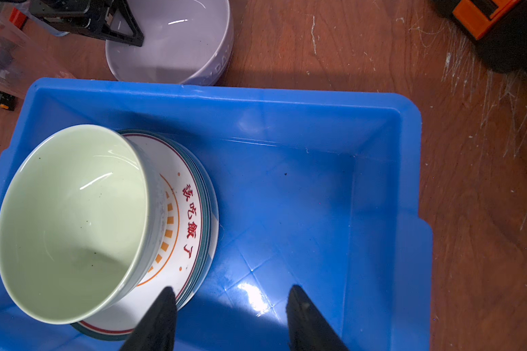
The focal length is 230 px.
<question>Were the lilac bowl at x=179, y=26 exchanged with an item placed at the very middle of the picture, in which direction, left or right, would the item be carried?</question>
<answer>left</answer>
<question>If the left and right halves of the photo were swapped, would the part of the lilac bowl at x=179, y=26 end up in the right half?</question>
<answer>yes</answer>
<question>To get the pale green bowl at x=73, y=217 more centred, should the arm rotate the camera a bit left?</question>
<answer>yes</answer>
